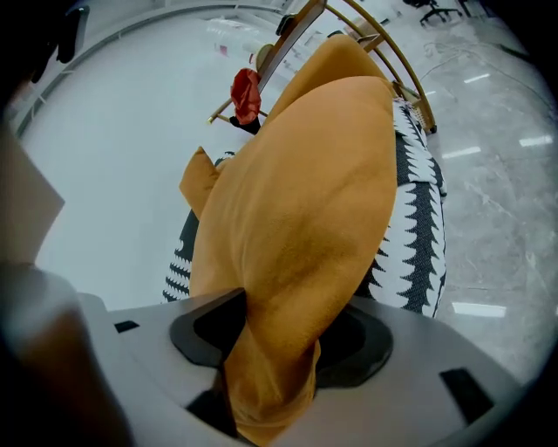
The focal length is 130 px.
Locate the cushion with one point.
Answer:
[314, 193]

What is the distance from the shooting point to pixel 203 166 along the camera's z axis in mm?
349

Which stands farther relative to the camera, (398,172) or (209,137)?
(209,137)

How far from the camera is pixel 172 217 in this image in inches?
18.94

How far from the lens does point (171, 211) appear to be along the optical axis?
0.480 meters

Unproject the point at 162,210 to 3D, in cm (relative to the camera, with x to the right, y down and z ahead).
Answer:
(-51.9, -5.3, 46.1)

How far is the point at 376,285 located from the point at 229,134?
2.737 feet

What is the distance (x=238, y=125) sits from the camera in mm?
479

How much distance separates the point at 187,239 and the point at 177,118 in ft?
2.116

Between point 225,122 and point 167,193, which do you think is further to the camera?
point 225,122

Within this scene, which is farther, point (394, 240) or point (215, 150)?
point (215, 150)

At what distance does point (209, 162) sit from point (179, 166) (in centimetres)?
29.9

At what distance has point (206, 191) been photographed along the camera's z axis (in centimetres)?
34.4

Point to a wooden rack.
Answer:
(385,59)

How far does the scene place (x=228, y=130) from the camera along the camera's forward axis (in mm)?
612

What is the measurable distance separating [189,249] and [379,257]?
22.69 inches

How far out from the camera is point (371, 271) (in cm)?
11.8

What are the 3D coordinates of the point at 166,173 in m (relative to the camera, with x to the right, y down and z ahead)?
(-0.521, -0.227, 0.469)

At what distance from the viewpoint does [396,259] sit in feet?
0.348
